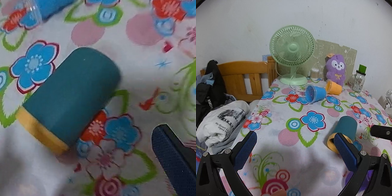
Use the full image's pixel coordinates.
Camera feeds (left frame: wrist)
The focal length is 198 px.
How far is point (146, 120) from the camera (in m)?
0.20
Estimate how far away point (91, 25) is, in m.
0.30
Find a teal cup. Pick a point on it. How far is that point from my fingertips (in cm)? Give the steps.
Where the fingertips would meet: at (71, 123), depth ≈ 12.9 cm
Teal cup: at (74, 97), depth ≈ 18.4 cm
Forward = object depth - fingertip depth = 18.4 - 12.9 = 5.5 cm
Right of the fingertips ≈ 0.3 cm
Down from the fingertips ≈ -1.1 cm
Distance = sqrt(forward^2 + right^2 + down^2) = sqrt(5.5^2 + 0.3^2 + (-1.1)^2) = 5.6 cm
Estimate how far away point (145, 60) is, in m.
0.23
